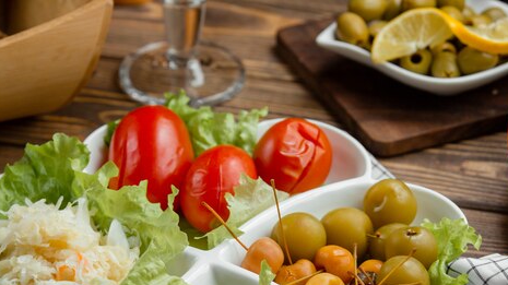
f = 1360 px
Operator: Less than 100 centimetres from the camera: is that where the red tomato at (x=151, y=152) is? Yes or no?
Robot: yes
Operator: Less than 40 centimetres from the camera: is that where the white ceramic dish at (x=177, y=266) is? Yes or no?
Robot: no
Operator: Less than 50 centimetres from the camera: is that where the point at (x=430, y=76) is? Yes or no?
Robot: no
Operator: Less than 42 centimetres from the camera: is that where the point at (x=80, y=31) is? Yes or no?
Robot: no
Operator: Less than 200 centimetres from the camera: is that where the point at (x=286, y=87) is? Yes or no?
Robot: yes
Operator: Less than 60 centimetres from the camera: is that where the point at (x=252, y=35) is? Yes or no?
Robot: no
